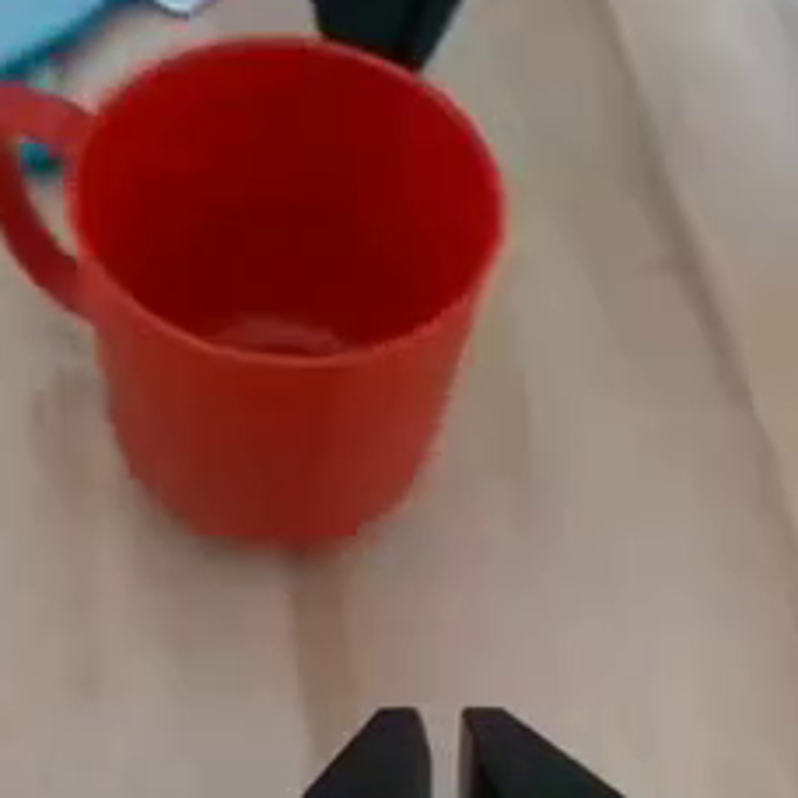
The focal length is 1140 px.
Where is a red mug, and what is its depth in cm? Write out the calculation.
Pixel: (281, 169)
Edges: (215, 43), (310, 545)
Size in pixels = √((310 − 215)² + (545 − 43)²) = 511 px
Actual size ≈ 11.1 cm
Distance = focal length × actual size ÷ size in pixels = 1140 × 11.1 ÷ 511 = 24.8 cm
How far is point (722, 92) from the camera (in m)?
0.382
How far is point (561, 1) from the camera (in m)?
0.395
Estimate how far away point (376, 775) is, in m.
0.089
